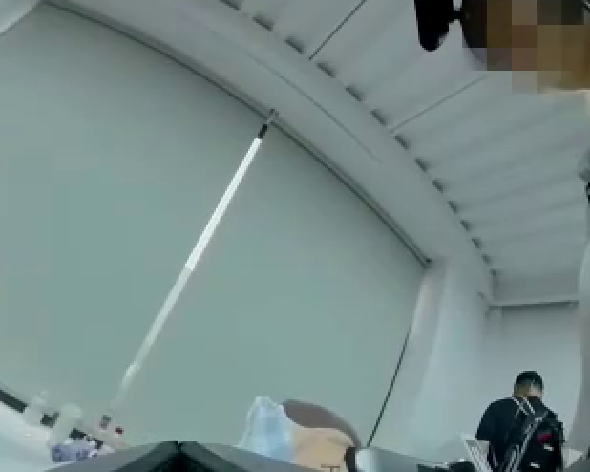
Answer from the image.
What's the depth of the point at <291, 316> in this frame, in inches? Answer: 76.0 in
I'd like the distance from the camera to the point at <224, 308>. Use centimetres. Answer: 164.2 cm
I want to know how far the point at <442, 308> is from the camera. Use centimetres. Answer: 275.4 cm
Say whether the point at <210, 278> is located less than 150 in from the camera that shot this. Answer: yep
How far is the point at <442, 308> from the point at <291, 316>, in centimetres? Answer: 163.7 cm
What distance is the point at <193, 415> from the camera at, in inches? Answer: 52.8 in
